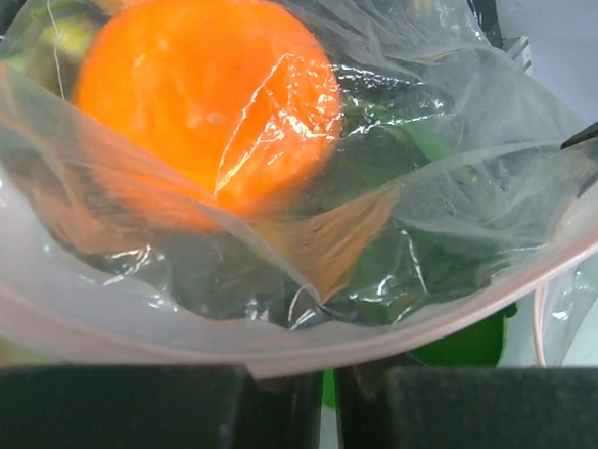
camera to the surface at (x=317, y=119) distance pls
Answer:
14.7 cm, roughly.
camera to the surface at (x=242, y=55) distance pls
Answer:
13.7 cm, roughly.
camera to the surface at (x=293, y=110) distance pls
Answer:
14.4 cm, roughly.
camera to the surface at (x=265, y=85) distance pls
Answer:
13.9 cm, roughly.
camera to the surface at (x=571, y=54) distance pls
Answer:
55.4 cm, roughly.
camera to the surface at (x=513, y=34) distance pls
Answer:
57.4 cm, roughly.
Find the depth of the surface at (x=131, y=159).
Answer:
About 12.9 cm from the camera.
